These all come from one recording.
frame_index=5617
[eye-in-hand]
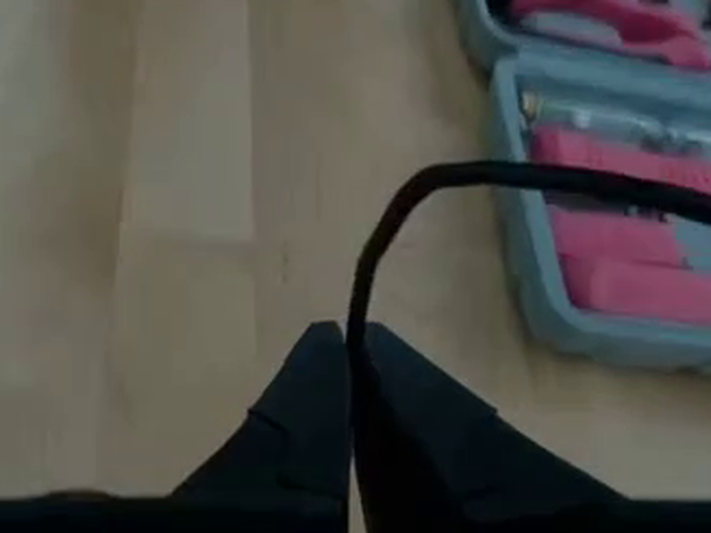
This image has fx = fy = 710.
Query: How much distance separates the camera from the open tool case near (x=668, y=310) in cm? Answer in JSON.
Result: {"result_cm": 23.0}
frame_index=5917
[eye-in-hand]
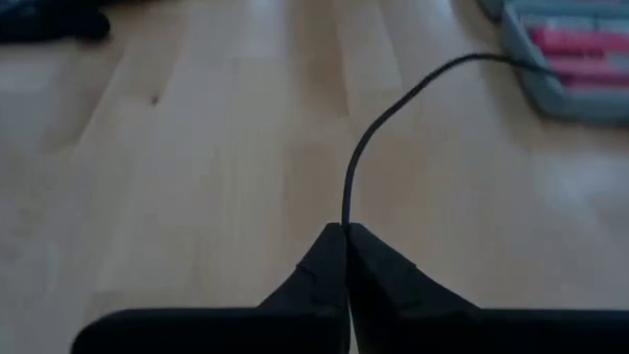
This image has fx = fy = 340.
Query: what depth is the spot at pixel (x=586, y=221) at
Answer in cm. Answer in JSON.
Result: {"result_cm": 18.6}
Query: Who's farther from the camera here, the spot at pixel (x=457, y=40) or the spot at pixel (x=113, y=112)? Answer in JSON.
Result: {"result": "spot at pixel (x=457, y=40)"}
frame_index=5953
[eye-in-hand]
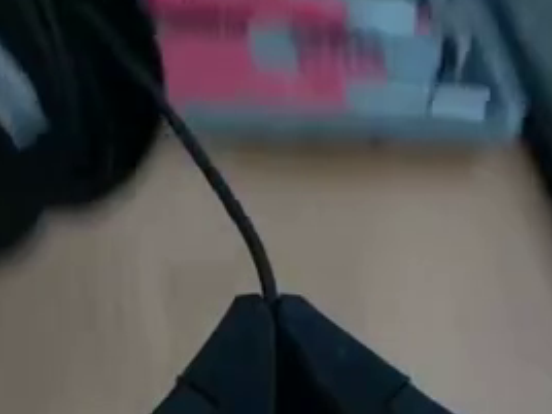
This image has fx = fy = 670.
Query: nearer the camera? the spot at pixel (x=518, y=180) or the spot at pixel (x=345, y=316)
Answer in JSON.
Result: {"result": "spot at pixel (x=345, y=316)"}
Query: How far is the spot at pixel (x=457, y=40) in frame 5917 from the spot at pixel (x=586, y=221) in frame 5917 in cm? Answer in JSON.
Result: {"result_cm": 18.0}
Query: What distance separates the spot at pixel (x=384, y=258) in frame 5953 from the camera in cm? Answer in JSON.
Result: {"result_cm": 31.6}
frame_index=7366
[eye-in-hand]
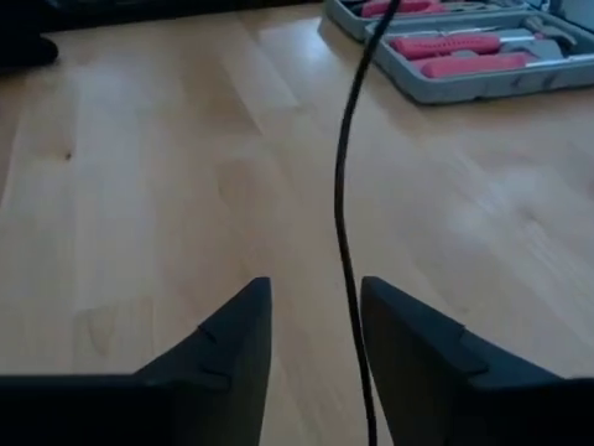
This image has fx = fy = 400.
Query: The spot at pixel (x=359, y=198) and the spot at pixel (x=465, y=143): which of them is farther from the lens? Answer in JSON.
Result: {"result": "spot at pixel (x=465, y=143)"}
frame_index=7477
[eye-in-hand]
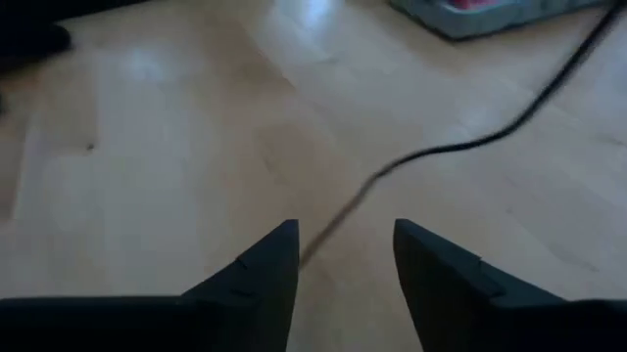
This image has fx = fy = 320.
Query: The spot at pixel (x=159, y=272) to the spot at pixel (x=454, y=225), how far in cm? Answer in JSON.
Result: {"result_cm": 13.3}
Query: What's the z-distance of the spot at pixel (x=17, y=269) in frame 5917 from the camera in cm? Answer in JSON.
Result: {"result_cm": 16.1}
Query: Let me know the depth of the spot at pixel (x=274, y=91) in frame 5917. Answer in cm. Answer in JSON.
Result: {"result_cm": 24.6}
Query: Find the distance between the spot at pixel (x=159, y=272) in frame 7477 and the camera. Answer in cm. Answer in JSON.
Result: {"result_cm": 13.9}
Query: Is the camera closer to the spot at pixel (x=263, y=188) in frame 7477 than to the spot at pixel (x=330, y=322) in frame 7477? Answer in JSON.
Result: {"result": false}
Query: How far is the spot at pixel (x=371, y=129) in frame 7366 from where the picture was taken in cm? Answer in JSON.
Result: {"result_cm": 30.8}
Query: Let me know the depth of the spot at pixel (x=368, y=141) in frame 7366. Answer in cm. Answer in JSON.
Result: {"result_cm": 29.6}
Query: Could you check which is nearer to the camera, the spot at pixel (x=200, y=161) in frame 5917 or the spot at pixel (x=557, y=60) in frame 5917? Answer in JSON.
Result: {"result": "spot at pixel (x=200, y=161) in frame 5917"}
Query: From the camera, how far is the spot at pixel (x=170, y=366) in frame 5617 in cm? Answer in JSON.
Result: {"result_cm": 19.9}
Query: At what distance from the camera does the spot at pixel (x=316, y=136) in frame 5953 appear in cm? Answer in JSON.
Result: {"result_cm": 32.4}
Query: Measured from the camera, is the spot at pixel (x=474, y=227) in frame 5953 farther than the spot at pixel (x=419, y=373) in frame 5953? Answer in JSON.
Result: {"result": true}
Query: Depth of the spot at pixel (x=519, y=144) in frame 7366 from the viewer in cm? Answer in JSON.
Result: {"result_cm": 30.2}
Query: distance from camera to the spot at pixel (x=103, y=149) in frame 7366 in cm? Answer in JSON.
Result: {"result_cm": 27.9}
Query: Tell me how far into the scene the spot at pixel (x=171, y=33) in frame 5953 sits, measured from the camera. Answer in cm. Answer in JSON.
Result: {"result_cm": 30.5}
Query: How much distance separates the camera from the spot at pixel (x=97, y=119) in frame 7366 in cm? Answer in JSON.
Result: {"result_cm": 30.6}
